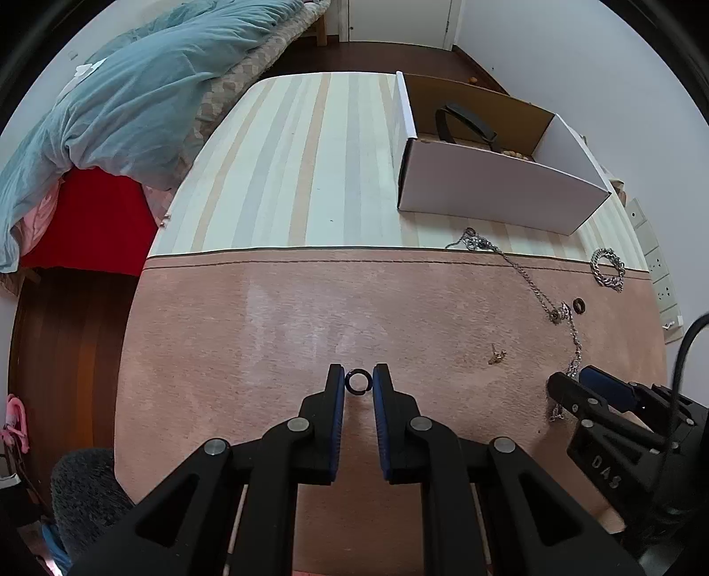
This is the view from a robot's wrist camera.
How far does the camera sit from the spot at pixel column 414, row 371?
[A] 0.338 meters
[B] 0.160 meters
B
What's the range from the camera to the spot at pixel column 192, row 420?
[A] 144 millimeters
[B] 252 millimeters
A
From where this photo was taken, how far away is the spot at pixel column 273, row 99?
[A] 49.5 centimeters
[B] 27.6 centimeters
B
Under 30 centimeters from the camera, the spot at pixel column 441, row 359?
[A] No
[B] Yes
B
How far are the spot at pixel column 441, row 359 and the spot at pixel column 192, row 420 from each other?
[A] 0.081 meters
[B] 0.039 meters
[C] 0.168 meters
C
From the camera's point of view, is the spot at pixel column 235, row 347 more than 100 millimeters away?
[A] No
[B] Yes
B
